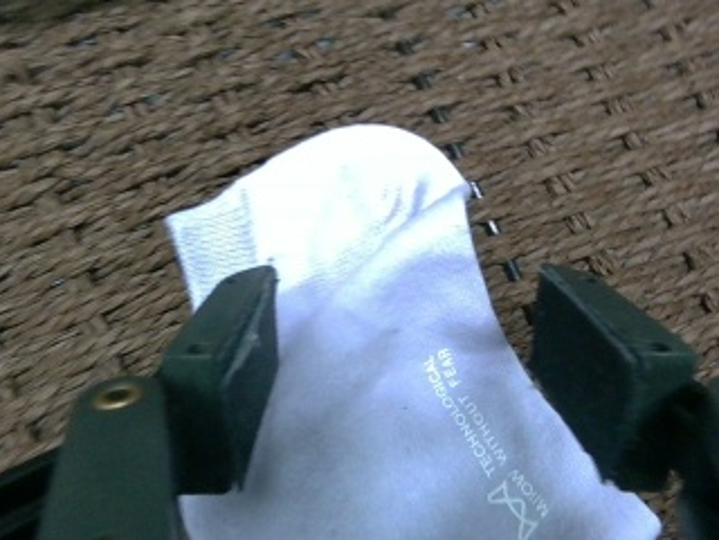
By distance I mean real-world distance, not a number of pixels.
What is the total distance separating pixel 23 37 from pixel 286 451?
0.430 ft

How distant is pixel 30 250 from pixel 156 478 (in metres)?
0.10

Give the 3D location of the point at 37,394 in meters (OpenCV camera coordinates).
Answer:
(-0.078, 0.030, 0.117)

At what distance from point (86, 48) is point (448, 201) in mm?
108

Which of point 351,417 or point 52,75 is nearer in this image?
point 351,417

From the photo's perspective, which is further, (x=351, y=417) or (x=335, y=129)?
(x=335, y=129)

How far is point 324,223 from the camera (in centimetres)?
12.0

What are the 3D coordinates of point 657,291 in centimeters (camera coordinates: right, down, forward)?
(7.8, 0.6, 12.7)

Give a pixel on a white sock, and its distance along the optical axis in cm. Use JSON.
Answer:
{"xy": [367, 248], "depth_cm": 11.5}

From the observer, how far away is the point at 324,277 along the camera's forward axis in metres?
0.12

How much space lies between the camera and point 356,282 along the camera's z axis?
4.36 inches

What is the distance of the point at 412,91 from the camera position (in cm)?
13.7

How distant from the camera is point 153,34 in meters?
0.14

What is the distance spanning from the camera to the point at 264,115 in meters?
0.13

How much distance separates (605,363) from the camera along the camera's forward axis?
73mm

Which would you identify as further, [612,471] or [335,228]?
[335,228]

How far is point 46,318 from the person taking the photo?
121mm

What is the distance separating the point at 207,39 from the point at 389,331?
9.5 centimetres
